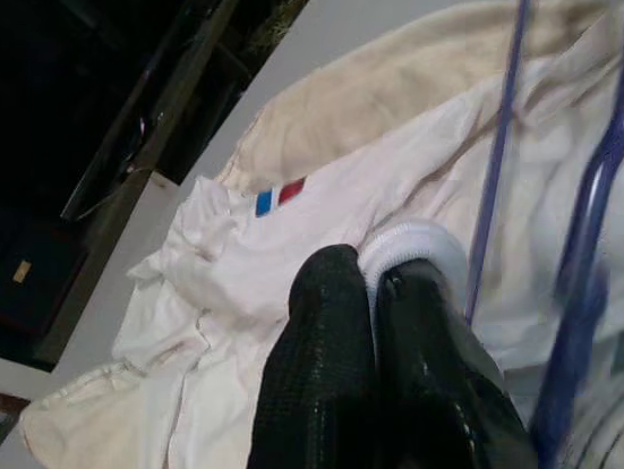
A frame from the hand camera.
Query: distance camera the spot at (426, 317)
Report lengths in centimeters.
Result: Looks like 7 cm.
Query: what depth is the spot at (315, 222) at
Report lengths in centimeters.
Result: Roughly 31 cm.
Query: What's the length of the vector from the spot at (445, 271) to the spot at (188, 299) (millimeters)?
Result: Best guess: 351 mm.
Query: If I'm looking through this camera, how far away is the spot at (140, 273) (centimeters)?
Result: Looks like 54 cm.
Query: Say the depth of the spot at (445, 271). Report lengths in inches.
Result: Looks like 4 in.
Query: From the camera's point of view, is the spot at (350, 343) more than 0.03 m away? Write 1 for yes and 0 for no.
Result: 1
